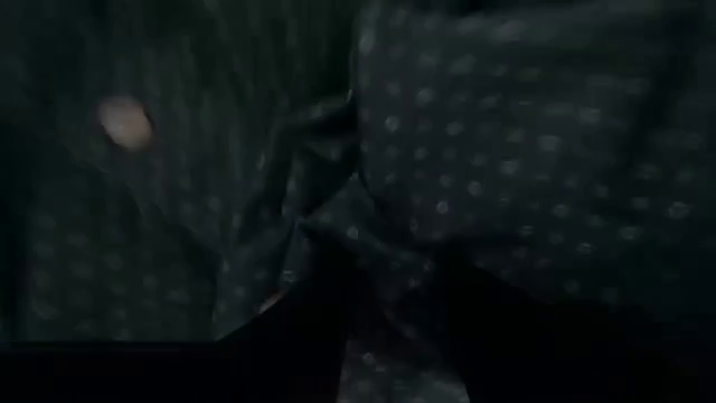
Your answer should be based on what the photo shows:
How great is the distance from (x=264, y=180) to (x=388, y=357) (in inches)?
2.64

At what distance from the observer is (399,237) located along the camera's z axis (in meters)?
0.104

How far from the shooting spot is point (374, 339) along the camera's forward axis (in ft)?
0.353

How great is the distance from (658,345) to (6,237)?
0.196m

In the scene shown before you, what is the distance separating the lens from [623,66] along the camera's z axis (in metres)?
0.093

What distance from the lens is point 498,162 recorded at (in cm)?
9.8

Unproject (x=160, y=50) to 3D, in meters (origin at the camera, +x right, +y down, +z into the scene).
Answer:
(-0.067, -0.051, 0.121)

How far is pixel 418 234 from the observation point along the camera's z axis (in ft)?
0.338

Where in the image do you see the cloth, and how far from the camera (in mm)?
[392, 269], 101 mm

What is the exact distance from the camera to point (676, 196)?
91 mm

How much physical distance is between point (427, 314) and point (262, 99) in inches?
3.35

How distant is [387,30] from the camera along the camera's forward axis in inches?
3.95

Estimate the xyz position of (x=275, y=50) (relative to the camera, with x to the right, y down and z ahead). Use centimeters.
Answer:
(-2.7, -4.9, 11.7)

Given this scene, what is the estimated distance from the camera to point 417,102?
100mm

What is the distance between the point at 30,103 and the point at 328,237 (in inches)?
4.33
